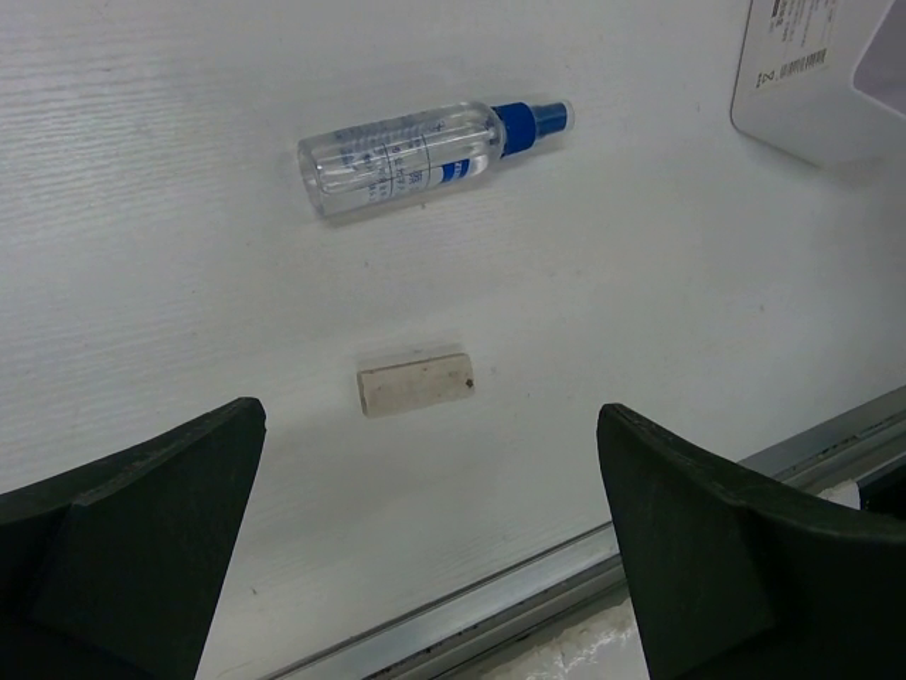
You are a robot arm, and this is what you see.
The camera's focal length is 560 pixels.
Query: Compute the distance between the fingertips and the beige eraser block at x=401, y=388. (in millimetres) No need to be exact.
Result: 106 millimeters.
Query: hmm, the white plastic box at x=823, y=70... left of my hand or right?
Result: Right.
Query: If the end effector travels 360 millimeters straight along where it's pointed, does it stop short of the white plastic box at x=823, y=70?
Result: Nope.
